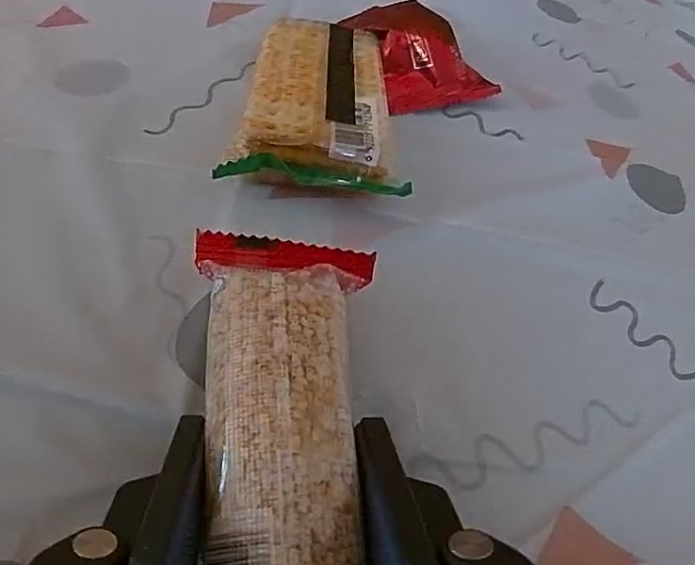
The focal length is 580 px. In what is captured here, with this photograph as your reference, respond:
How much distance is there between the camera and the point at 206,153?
0.610ft

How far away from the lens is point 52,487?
0.11 meters

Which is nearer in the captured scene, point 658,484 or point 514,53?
point 658,484

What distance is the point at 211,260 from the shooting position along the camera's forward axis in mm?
131

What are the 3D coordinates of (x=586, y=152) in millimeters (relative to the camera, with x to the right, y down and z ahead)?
(102, -54, 226)

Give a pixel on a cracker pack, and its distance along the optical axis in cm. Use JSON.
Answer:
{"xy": [317, 104], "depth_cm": 18.4}

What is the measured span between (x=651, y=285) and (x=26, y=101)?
23.9 centimetres

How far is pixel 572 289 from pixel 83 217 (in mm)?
151

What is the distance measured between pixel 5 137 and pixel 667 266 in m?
0.24

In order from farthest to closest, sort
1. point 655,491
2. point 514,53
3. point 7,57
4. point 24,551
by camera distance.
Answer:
1. point 514,53
2. point 7,57
3. point 655,491
4. point 24,551

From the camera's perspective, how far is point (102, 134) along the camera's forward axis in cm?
18.5

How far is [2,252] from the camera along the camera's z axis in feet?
0.47

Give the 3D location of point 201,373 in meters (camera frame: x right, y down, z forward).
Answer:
(-0.034, 0.022, 0.133)

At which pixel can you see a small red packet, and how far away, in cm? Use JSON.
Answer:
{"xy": [421, 62], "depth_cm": 22.0}

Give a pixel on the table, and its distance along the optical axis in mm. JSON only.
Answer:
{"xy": [623, 302], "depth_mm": 173}

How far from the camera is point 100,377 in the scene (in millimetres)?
126

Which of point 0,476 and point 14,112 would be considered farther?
point 14,112

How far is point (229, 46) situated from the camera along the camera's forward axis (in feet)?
0.77

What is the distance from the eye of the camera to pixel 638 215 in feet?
0.67

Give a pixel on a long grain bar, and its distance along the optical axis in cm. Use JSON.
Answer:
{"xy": [280, 434], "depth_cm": 10.3}

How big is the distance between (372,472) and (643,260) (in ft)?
0.47
